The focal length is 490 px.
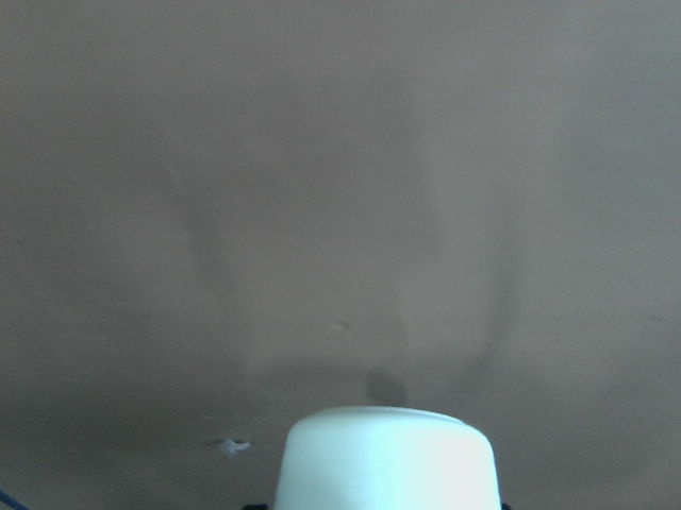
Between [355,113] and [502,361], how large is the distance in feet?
0.335

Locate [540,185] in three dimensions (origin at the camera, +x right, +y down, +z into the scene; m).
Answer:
(0.044, -0.016, 0.108)

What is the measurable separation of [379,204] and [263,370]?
0.083m

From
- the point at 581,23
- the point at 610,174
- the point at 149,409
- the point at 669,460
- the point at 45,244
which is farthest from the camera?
the point at 669,460

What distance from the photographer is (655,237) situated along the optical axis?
0.390 ft

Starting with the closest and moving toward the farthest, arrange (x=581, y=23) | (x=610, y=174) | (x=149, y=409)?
1. (x=581, y=23)
2. (x=610, y=174)
3. (x=149, y=409)

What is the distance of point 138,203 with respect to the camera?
0.116m

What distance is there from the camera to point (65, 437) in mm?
215

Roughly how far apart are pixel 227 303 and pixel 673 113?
11.5cm

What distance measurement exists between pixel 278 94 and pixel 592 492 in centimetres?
25.2

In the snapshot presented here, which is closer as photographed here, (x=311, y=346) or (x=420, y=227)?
(x=420, y=227)

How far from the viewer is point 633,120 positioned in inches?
3.78

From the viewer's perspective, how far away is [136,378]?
17.6cm

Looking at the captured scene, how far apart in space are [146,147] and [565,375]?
5.74 inches

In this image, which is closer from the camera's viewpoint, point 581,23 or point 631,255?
point 581,23

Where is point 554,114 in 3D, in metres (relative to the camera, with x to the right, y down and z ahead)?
(0.041, -0.028, 0.096)

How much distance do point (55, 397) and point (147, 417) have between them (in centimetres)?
3.4

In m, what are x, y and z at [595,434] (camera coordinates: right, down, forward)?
(0.101, 0.070, 0.197)

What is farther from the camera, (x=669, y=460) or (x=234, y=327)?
(x=669, y=460)

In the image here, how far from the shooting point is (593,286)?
133 mm

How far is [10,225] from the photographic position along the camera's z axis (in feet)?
0.401

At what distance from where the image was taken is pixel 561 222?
11.6 centimetres

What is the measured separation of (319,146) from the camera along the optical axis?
103 mm
